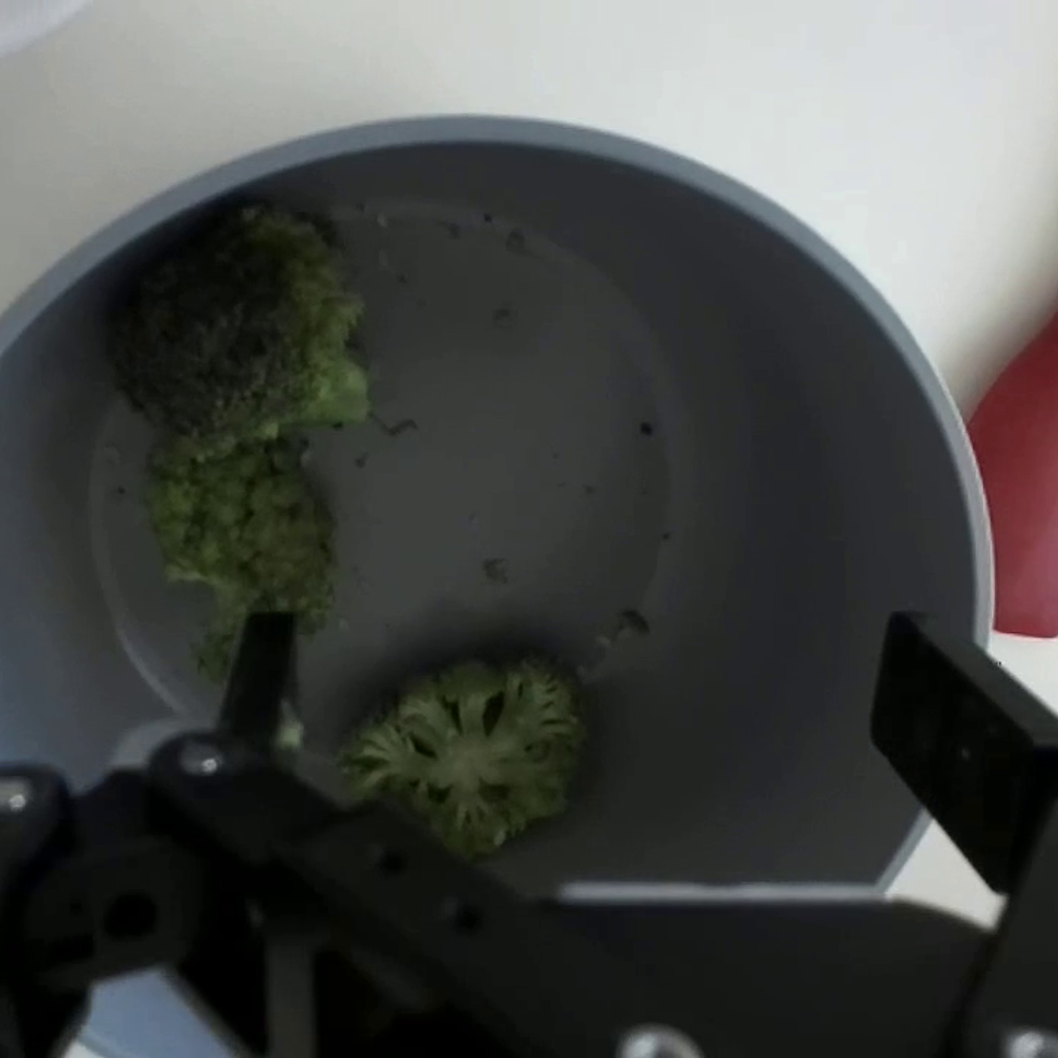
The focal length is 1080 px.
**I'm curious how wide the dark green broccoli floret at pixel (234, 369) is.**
56 mm

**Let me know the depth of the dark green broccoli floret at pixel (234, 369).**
219 mm

